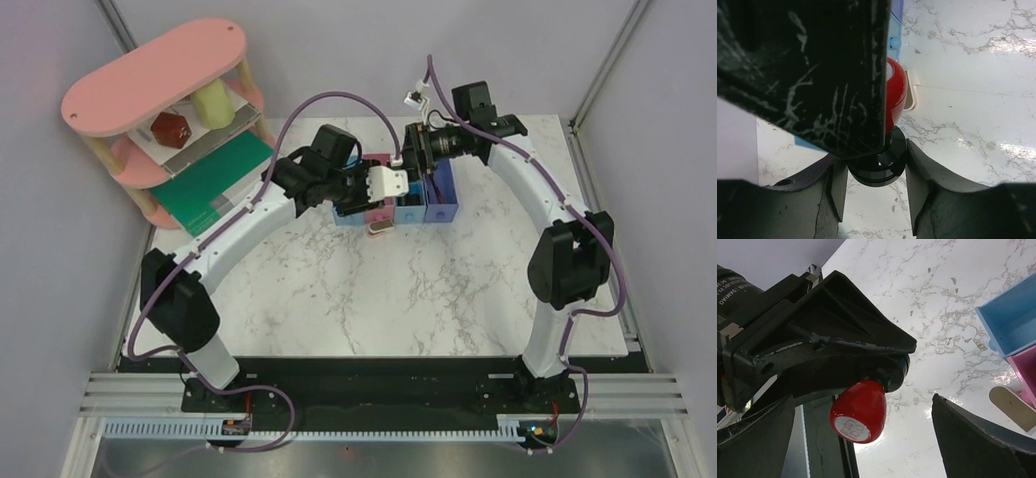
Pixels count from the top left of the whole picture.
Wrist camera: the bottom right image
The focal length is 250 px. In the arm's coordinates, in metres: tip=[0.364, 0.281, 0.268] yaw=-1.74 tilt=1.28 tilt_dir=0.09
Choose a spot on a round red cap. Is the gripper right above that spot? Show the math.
Round red cap: at (859, 410)
Where the gripper would land: (862, 402)
Gap right in the image: about 0.001 m
Gap up in the image: about -0.005 m
Image right, in the arm's axes = (cos(yaw), sin(yaw)) = (cos(-1.74), sin(-1.74)) = (-0.168, -0.986)
Image up, in the arm's axes = (-sin(yaw), cos(yaw)) = (0.986, -0.168)
Move = gap right * image right + gap up * image up = 0.001 * (-0.168, -0.986) + (-0.005) * (0.986, -0.168) = (-0.005, 0.000) m
New position = tip + move = (0.364, 0.281) + (-0.005, 0.000) = (0.359, 0.281) m
Distance to move = sqrt((-0.005)^2 + 0.000^2) = 0.005 m
Lined up (within 0.02 m)? 0.005 < 0.02, so yes
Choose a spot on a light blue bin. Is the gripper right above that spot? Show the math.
Light blue bin: at (1025, 317)
Where the gripper would land: (862, 402)
Gap right in the image: about 0.069 m
Gap up in the image: about 0.137 m
Image right, in the arm's axes = (cos(yaw), sin(yaw)) = (cos(-1.74), sin(-1.74)) = (-0.168, -0.986)
Image up, in the arm's axes = (-sin(yaw), cos(yaw)) = (0.986, -0.168)
Move = gap right * image right + gap up * image up = 0.069 * (-0.168, -0.986) + 0.137 * (0.986, -0.168) = (0.123, -0.091) m
New position = tip + move = (0.364, 0.281) + (0.123, -0.091) = (0.487, 0.190) m
Distance to move = sqrt(0.123^2 + (-0.091)^2) = 0.153 m
Lined up (within 0.02 m)? 0.153 >= 0.02, so no
